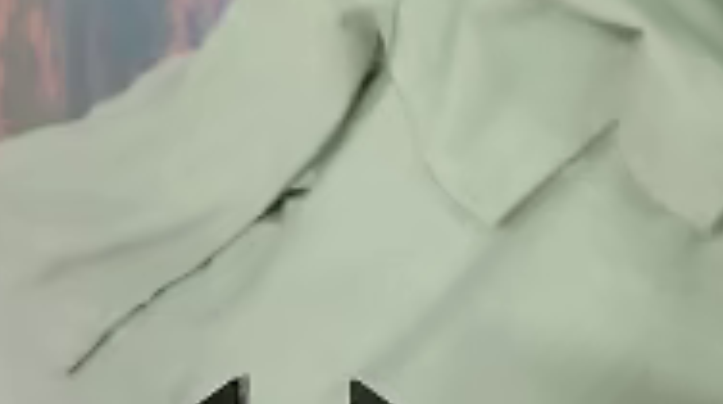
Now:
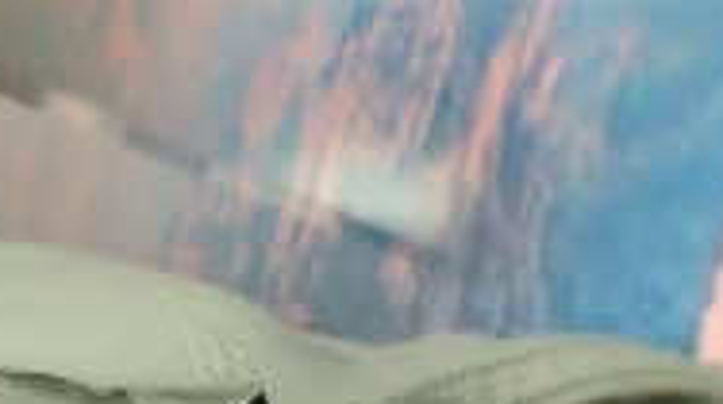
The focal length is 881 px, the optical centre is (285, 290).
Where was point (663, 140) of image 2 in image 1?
out of view
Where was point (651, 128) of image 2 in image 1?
out of view
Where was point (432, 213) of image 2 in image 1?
out of view
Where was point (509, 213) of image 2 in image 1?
out of view
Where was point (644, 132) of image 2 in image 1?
out of view
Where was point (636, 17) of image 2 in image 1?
out of view
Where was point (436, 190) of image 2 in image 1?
out of view
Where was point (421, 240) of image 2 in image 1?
out of view
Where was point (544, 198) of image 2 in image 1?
out of view
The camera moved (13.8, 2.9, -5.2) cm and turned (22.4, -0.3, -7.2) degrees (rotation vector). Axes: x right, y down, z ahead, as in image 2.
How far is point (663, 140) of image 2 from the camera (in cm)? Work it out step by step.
In image 1: out of view, so can't triangulate
Depth by eye: about 27.4 cm
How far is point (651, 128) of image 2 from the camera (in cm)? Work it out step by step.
In image 1: out of view, so can't triangulate
Depth by eye: about 27.8 cm
